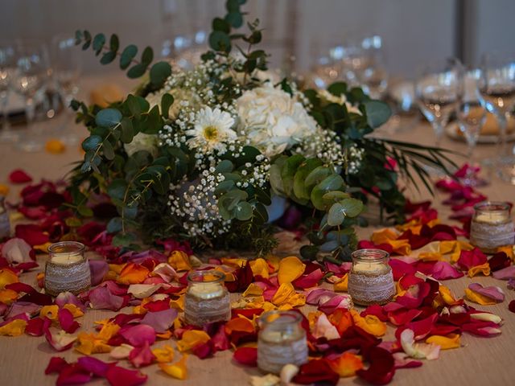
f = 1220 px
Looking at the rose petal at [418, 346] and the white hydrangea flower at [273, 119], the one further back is the white hydrangea flower.
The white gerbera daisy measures 0.07 metres across.
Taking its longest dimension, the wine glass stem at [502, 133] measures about 0.08 metres.
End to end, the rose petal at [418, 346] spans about 0.05 metres.
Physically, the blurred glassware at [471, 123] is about 0.20 metres in length.
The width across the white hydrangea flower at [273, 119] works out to 0.11 metres.
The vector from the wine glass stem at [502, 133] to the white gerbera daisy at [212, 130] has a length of 0.68 metres.
